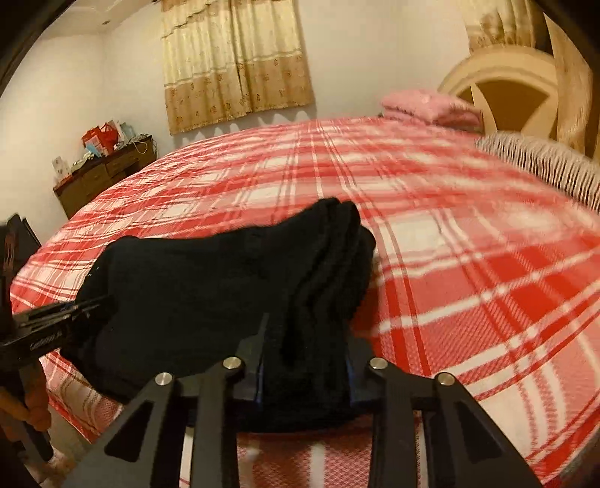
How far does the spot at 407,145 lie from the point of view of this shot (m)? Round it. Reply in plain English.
Measured from the camera, the spot at 407,145 is 0.50 m away.
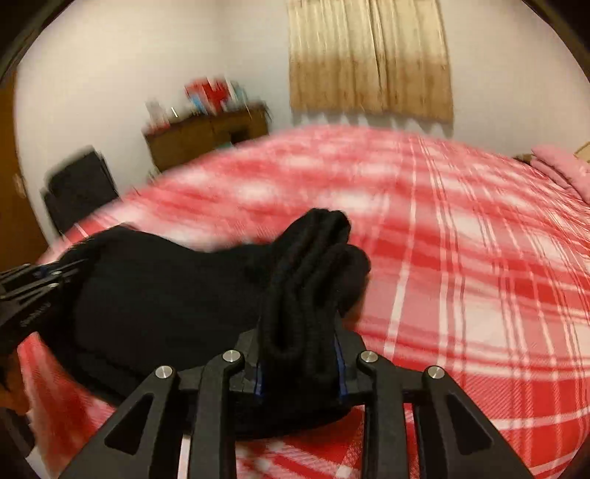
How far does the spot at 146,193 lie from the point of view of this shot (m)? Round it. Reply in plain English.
Measured from the camera, the spot at 146,193 is 0.36 m away.
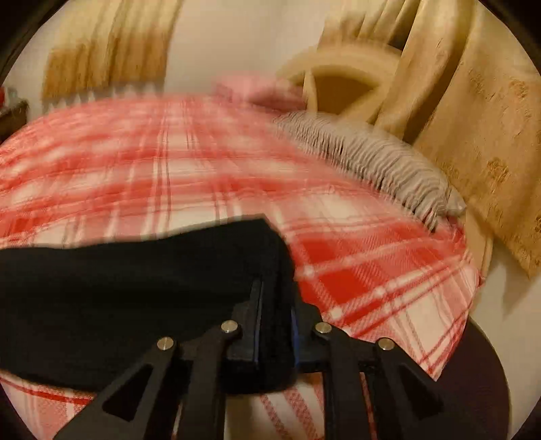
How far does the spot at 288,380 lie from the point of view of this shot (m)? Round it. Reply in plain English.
Measured from the camera, the spot at 288,380 is 0.09 m away.
